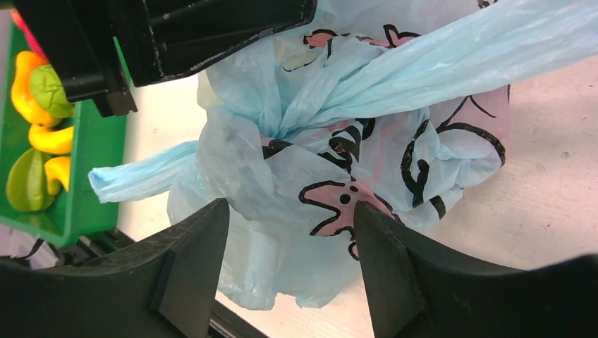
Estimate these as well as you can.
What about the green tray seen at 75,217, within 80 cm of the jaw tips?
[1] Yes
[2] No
[1] Yes
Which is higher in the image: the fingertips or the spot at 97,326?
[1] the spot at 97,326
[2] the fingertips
[2] the fingertips
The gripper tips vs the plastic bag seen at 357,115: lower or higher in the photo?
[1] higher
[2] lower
[2] lower
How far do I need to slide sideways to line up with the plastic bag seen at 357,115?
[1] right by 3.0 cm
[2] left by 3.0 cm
[1] right by 3.0 cm
